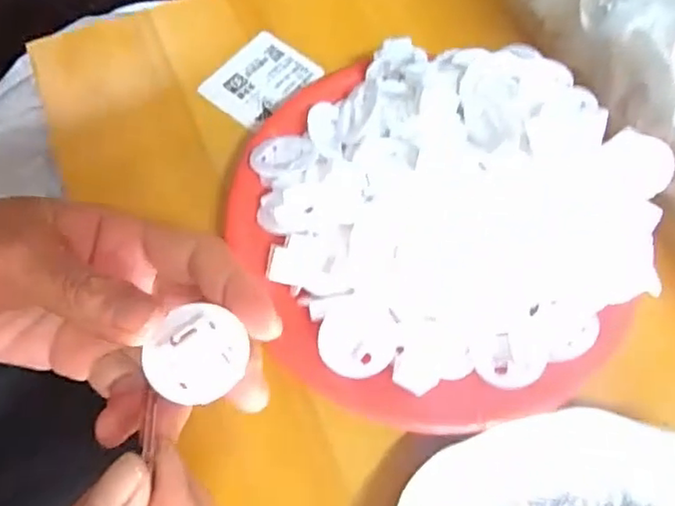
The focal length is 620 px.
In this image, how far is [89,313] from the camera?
0.652 ft

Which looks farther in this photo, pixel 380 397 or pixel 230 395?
pixel 380 397

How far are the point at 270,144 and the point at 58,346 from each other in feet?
0.45

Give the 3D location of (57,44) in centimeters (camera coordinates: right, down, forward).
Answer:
(-16.6, -12.3, 37.2)

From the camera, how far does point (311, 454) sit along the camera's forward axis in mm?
281

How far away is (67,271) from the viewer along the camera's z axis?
0.677ft

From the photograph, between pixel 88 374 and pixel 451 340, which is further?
pixel 451 340

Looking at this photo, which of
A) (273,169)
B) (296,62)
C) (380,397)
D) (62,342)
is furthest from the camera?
(296,62)

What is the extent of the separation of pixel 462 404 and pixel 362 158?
0.12m

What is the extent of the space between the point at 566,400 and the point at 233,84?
244 mm

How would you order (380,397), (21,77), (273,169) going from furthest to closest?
(21,77), (273,169), (380,397)

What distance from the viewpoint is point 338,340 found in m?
0.28

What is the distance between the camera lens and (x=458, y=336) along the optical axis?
29.0 centimetres

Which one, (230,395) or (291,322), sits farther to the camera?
(291,322)

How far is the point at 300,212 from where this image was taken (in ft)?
0.94

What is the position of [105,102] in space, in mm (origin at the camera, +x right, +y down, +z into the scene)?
(-138, -89, 373)

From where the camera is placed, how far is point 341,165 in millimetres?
292

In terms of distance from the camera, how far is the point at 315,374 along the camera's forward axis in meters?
0.27

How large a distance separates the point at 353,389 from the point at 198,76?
21.4 centimetres

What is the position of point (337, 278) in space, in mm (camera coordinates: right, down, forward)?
(0, 12, 292)

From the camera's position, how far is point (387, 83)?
1.025 ft

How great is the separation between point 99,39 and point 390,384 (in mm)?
267

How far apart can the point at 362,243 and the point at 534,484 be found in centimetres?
12.8
